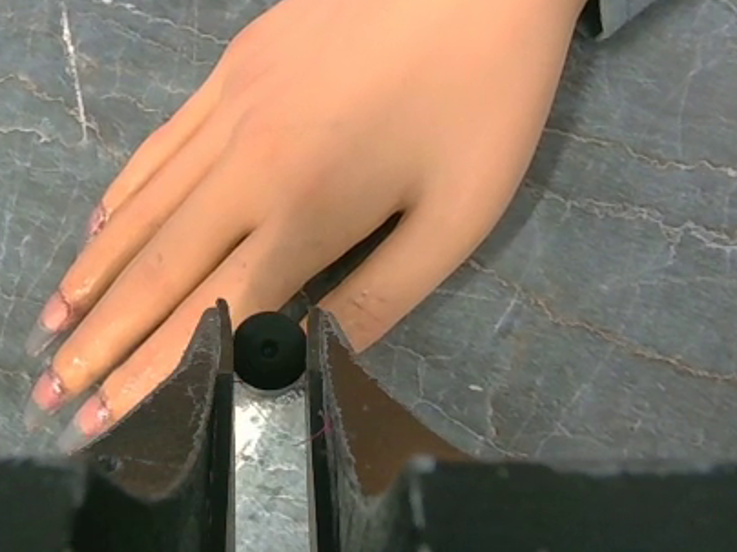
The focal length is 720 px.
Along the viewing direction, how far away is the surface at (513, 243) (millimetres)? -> Its depth is about 188 mm.
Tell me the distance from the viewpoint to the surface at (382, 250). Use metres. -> Maybe 0.177 m.
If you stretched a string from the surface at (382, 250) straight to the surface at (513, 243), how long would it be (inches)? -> Somewhere around 1.4 in.
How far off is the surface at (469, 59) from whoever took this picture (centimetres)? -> Maybe 16.3 cm.
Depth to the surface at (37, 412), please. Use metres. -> Estimated at 0.208 m.
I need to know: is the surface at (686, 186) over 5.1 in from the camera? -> yes
